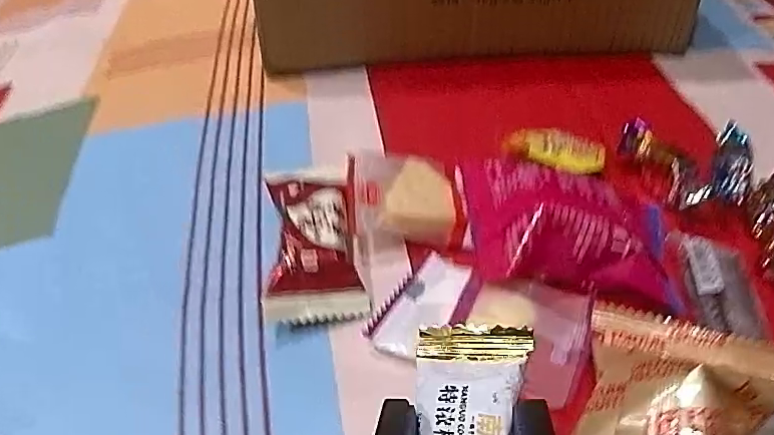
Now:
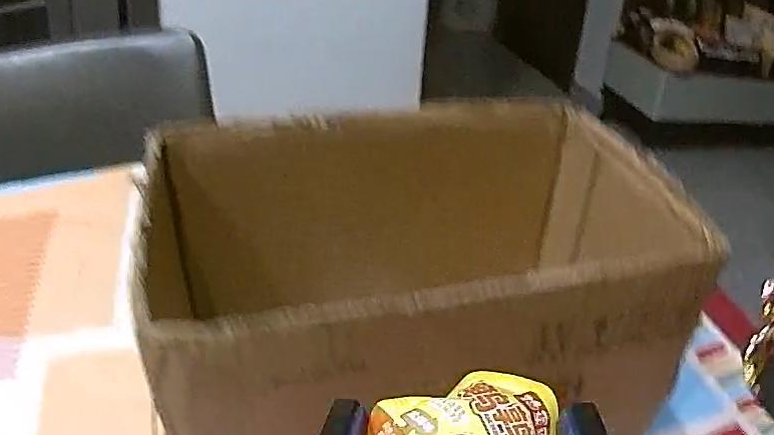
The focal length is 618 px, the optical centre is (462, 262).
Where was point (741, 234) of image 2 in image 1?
out of view
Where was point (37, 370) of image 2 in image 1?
[118, 4]
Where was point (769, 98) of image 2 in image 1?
out of view
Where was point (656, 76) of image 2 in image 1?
out of view
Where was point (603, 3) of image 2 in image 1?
out of view
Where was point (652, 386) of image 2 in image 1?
out of view
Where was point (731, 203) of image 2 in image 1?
out of view
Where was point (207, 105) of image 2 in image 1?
out of view
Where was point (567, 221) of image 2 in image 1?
out of view
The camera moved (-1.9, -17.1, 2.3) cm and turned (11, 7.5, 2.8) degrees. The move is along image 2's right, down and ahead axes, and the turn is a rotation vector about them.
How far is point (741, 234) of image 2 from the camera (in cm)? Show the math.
Match in image 1: out of view, so can't triangulate
Depth ≈ 201.0 cm
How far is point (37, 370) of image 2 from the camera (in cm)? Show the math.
Match in image 1: (118, 4)
Lens distortion: too large to triangulate
Depth ≈ 32.8 cm
